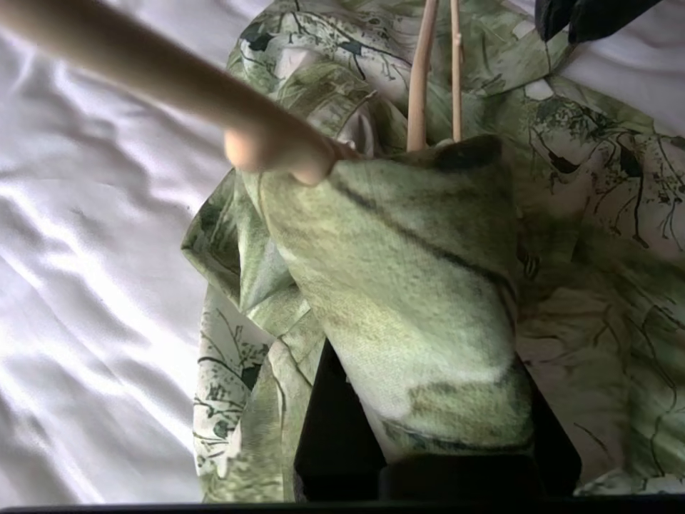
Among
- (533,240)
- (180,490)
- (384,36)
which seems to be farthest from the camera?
(384,36)

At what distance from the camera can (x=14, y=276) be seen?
0.781ft

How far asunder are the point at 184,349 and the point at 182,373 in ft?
0.037

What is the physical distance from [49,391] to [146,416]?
4.8 centimetres

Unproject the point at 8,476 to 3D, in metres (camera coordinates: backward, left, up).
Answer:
(-0.201, 0.145, -0.096)

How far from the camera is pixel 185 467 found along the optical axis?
0.678 ft

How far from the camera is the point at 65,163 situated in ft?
0.865

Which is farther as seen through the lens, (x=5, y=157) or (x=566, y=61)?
(x=566, y=61)

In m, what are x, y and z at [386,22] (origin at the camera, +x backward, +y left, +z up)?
(-0.303, -0.029, 0.154)

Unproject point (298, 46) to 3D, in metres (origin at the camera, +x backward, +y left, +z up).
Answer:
(-0.257, 0.024, 0.117)

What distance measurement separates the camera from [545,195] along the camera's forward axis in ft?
0.852

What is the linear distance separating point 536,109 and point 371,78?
0.111 meters

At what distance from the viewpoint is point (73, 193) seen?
0.255 m

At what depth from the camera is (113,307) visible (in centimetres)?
23.2

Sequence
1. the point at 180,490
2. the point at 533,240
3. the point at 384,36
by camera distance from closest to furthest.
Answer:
the point at 180,490, the point at 533,240, the point at 384,36

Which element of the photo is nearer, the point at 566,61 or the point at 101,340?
the point at 101,340

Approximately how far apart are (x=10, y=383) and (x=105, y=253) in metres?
0.074

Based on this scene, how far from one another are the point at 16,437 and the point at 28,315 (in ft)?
0.189

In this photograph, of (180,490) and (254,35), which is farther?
(254,35)

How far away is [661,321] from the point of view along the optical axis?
0.786ft

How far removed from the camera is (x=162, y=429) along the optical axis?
0.695ft

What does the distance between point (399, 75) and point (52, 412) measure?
0.250 meters

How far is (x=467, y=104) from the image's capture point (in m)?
0.292
